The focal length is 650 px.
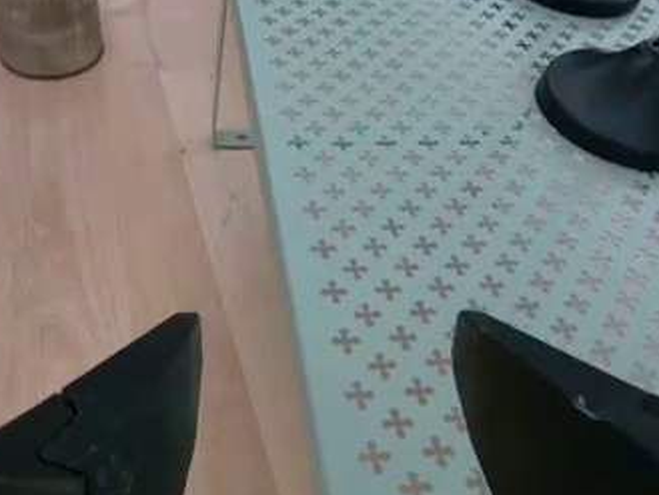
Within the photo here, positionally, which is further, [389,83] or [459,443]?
[389,83]

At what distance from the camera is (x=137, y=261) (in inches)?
13.82

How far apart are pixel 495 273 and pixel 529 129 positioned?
0.258 feet

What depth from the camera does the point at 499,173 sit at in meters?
0.234

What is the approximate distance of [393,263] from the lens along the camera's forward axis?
0.198 meters

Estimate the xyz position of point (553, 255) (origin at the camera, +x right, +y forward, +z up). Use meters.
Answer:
(0.069, 0.212, -0.002)

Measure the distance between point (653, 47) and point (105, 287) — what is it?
27.1 centimetres

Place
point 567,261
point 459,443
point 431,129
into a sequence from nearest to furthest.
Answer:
1. point 459,443
2. point 567,261
3. point 431,129

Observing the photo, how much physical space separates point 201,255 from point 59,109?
160 mm

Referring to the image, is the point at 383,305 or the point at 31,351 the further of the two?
the point at 31,351

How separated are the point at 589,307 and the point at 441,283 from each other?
0.044 m

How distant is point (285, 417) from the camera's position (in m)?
0.308

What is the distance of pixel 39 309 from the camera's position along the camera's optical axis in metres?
0.320

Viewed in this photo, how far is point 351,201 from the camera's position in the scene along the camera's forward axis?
0.213 meters

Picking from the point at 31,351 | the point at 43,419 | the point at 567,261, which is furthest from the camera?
the point at 31,351

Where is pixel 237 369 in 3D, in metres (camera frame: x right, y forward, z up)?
(-0.046, 0.319, -0.060)

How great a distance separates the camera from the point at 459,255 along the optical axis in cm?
20.5

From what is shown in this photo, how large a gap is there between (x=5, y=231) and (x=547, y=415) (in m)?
0.340

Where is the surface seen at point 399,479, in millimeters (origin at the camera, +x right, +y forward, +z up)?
(16, 155, -54)

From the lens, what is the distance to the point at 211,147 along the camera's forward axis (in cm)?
42.1

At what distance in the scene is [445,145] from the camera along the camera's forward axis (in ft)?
0.785

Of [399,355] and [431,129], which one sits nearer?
[399,355]

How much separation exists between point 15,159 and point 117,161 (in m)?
0.063
